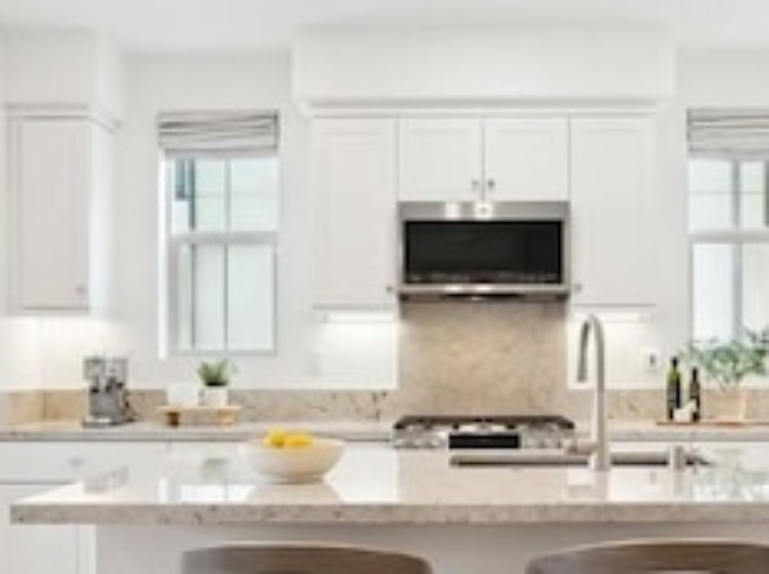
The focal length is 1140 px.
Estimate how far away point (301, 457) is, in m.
2.588
